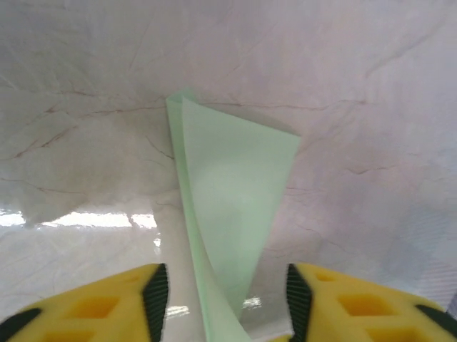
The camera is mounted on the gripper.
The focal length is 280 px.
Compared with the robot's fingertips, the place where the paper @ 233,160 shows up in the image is higher.
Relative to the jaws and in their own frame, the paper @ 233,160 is 0.2 inches right, 0.6 inches up and 2.4 inches forward.
